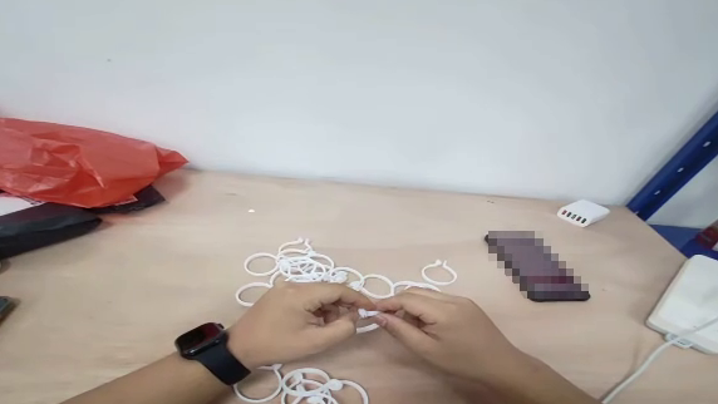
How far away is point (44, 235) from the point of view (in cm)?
45.5

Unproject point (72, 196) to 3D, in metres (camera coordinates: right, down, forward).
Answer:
(-0.382, -0.007, 0.505)

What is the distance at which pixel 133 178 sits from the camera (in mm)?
542

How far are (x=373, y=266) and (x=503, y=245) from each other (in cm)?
21.9

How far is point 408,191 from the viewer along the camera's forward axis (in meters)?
0.717

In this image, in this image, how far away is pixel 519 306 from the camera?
1.529ft

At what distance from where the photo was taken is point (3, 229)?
0.434m

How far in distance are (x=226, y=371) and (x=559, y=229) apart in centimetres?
58.3

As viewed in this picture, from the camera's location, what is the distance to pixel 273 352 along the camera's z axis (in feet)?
0.911

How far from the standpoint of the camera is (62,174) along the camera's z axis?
50.0cm

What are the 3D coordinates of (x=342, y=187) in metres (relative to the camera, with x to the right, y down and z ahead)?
(-0.030, -0.028, 0.703)

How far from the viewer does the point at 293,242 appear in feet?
1.726

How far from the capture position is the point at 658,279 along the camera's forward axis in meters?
0.556

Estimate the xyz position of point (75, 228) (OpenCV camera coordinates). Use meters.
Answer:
(-0.369, 0.046, 0.483)
